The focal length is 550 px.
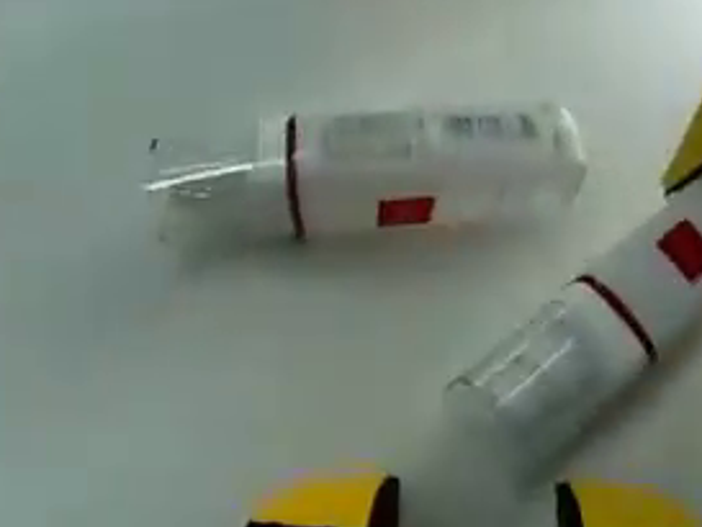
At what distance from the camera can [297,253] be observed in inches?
6.19

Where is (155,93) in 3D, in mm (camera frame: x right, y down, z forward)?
(-76, -61, 188)

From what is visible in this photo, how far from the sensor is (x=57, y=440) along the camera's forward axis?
0.435 ft

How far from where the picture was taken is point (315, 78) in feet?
0.621

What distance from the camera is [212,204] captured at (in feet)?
0.464

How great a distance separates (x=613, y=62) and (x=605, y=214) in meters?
0.081

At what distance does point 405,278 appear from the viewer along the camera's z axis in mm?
153

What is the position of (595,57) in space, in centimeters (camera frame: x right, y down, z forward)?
(9.8, -8.6, 19.7)

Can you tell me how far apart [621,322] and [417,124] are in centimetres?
7.4

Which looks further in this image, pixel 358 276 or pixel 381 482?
pixel 358 276

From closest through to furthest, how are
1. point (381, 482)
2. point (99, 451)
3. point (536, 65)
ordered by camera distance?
point (381, 482) < point (99, 451) < point (536, 65)

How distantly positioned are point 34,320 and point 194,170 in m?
0.072

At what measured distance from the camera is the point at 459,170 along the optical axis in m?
0.138

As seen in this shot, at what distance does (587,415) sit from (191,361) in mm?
102

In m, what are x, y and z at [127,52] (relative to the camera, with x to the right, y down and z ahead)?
(-0.097, -0.083, 0.200)

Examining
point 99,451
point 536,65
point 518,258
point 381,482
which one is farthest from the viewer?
point 536,65

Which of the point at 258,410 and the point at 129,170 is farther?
the point at 129,170

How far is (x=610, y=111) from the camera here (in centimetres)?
18.2

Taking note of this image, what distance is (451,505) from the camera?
4.89 inches

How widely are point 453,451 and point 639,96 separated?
0.510 feet

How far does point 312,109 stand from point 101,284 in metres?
0.091

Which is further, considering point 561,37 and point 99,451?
point 561,37

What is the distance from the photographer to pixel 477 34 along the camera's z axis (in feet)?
0.661
